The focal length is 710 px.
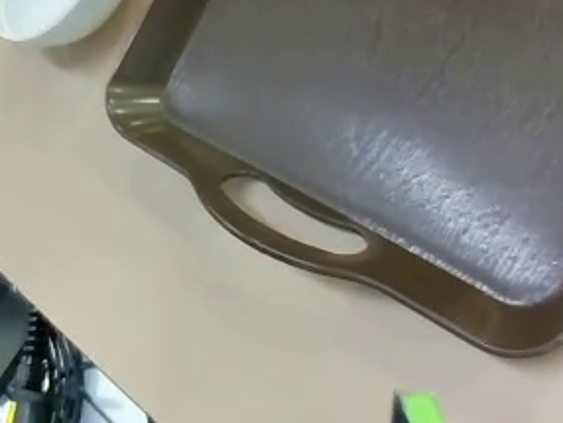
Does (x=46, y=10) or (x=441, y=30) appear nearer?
(x=441, y=30)

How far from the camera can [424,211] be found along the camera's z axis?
0.319 metres

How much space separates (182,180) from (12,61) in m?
0.208

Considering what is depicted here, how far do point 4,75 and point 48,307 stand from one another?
19.5cm

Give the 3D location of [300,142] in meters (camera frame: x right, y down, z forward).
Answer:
(0.010, -0.035, 0.359)

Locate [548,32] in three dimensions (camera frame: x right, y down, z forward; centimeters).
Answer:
(12.4, -8.1, 30.7)

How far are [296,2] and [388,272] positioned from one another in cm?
16.3

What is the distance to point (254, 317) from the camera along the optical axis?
0.352m

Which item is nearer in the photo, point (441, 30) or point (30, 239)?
point (441, 30)

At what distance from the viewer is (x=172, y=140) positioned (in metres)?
0.390

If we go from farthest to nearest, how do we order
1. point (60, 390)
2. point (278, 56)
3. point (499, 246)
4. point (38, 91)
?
point (60, 390), point (38, 91), point (278, 56), point (499, 246)

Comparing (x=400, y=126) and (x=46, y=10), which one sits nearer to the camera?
(x=400, y=126)

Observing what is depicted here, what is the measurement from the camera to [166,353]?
374 mm

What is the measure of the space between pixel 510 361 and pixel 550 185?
0.075m

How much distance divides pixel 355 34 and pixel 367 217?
96 mm

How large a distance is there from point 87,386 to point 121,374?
0.754 ft

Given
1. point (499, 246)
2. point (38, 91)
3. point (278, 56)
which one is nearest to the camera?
point (499, 246)

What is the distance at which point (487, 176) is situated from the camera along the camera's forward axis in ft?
1.010

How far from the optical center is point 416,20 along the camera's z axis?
34.1 cm

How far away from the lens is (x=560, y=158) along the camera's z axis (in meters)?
0.293

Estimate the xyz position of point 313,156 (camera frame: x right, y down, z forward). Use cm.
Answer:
(1.6, -2.7, 35.3)

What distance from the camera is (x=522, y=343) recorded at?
264mm

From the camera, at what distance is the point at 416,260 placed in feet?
1.031
